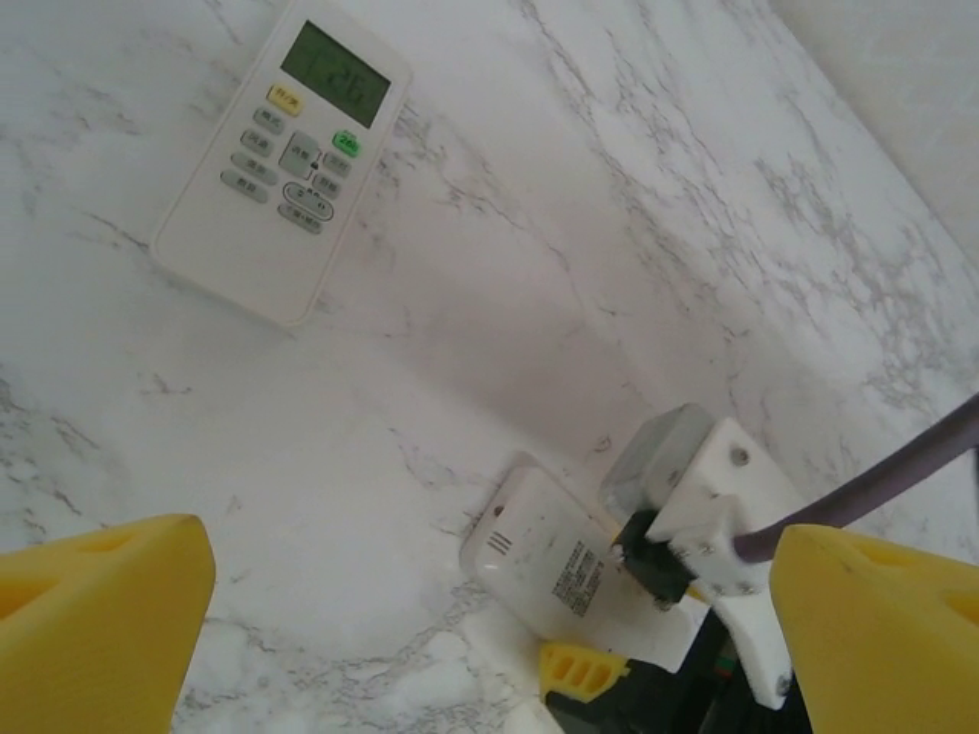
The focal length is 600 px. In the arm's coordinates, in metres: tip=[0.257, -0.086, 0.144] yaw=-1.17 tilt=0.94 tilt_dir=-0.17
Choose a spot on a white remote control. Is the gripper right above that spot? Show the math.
White remote control: pixel (253, 230)
Spot straight below the gripper: (257, 524)
Offset right in the image ≈ -0.015 m
Offset up in the image ≈ 0.097 m
Image right, in the arm's axes = (cos(yaw), sin(yaw)) = (cos(-1.17), sin(-1.17)) = (0.390, -0.921)
Image up, in the arm's axes = (-sin(yaw), cos(yaw)) = (0.921, 0.390)
Move = offset right * image right + offset up * image up = -0.015 * (0.390, -0.921) + 0.097 * (0.921, 0.390) = (0.083, 0.052) m
Goal = tip + move = (0.257, -0.086) + (0.083, 0.052) = (0.340, -0.034) m
Distance to move = sqrt(0.083^2 + 0.052^2) = 0.098 m
Lined up (within 0.02 m)? 0.098 >= 0.02, so no
